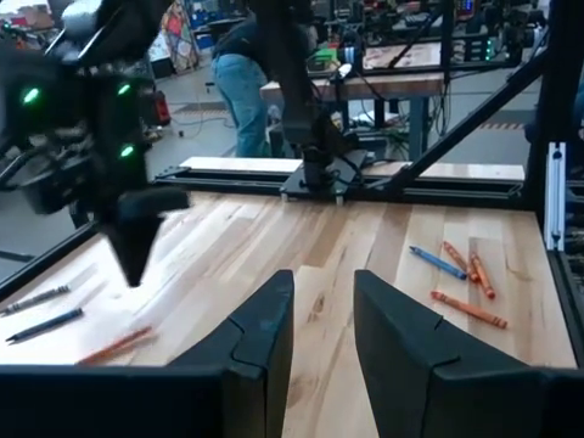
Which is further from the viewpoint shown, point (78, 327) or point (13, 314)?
point (13, 314)

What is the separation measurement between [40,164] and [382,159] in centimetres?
65.7

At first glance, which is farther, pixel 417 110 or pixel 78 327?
pixel 417 110

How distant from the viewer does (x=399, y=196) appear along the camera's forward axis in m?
0.69

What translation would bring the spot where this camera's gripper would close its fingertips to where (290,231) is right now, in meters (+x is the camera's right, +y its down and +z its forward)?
(-0.013, 0.001, 0.544)

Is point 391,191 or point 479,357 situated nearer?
point 479,357

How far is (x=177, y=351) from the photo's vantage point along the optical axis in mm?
449

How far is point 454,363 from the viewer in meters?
0.06

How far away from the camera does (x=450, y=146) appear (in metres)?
0.61

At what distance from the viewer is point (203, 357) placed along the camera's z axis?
0.06 metres

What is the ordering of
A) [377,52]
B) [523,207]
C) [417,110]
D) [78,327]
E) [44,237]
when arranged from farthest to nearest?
[44,237]
[377,52]
[417,110]
[523,207]
[78,327]

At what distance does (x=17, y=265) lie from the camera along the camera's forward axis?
236.8 cm

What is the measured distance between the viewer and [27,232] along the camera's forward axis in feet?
9.10

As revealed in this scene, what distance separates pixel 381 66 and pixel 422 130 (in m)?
0.33

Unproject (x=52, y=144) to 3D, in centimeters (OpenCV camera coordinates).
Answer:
(-20.5, -6.4, 33.6)

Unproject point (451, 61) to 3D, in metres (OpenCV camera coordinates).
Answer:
(0.696, -0.686, 1.712)

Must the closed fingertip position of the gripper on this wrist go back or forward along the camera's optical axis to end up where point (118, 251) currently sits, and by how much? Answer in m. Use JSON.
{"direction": "forward", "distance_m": 0.281}

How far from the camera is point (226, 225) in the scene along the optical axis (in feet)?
2.29

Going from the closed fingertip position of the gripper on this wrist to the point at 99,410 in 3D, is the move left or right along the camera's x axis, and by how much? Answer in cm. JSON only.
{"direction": "left", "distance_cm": 2.7}

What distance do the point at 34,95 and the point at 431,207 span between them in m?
0.57

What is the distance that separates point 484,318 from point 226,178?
1.946 feet

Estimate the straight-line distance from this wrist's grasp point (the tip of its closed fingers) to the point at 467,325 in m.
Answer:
0.38

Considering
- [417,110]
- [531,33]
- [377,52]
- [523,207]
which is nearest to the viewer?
[523,207]

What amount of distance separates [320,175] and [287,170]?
0.14 metres

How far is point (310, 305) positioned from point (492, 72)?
5.528 feet

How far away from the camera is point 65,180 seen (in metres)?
0.34

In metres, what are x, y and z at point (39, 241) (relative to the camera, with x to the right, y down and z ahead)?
(-1.711, 0.152, 2.644)
